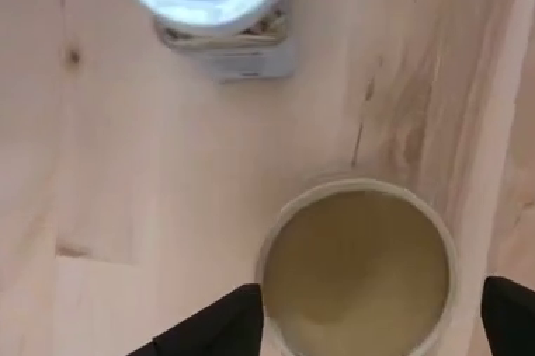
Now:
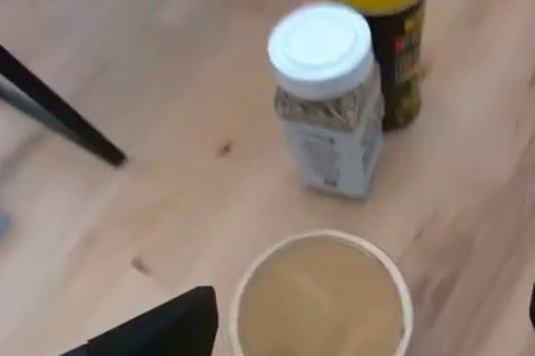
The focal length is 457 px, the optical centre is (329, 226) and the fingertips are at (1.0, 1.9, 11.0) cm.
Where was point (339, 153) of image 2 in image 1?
[264, 57]
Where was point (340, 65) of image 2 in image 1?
out of view
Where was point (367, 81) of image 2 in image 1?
out of view
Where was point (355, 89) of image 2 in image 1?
[276, 6]
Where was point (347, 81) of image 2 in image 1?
[266, 7]
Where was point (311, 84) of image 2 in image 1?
[218, 24]
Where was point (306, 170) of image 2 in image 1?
[218, 72]
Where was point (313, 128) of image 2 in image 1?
[227, 50]
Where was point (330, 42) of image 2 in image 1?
out of view
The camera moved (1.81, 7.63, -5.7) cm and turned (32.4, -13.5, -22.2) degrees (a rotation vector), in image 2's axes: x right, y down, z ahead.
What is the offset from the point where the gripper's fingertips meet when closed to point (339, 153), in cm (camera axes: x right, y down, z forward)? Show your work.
Match in image 1: (264, 57)
Lens distortion: small
Corrected for the turn = (264, 57) rotated by (-32.4, 13.5, 22.2) degrees = (389, 328)
Disparity in y = 328 - 153 = 175 px
Pixels from centre = 328 - 226 = 102 px
Depth = (focal length * move down - pixels from centre * move ahead) / disparity = (457 * 7.63 - 102 * (-5.7)) / 175 = (3486.91 - (-581.4)) / 175 = 4068.31 / 175 = 23.2 cm
Right of the camera = (x - centre x) * depth / focal length = (339 - 329) * 23.2 / 457 = 0.5 cm
Down from the camera = (y - centre y) * depth / focal length = (153 - 226) * 23.2 / 457 = -3.7 cm
Offset = (right, down, depth) - fingertips = (0.5, -3.7, 23.2) - (1.0, 1.9, 11.0) = (-0.5, -5.6, 12.2) cm
Is that point where the fingertips would close? no
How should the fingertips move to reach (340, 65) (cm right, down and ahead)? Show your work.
Match in image 1: out of view, so can't triangulate
Depth by eye ~ 18.7 cm
Right of the camera = (x - centre x) * depth / focal length = (340 - 329) * 18.7 / 457 = 0.5 cm
Down from the camera = (y - centre y) * depth / focal length = (65 - 226) * 18.7 / 457 = -6.6 cm
Offset = (right, down, depth) - fingertips = (0.5, -6.6, 18.7) - (1.0, 1.9, 11.0) = (-0.5, -8.5, 7.7) cm
Is that point where the fingertips would close? no
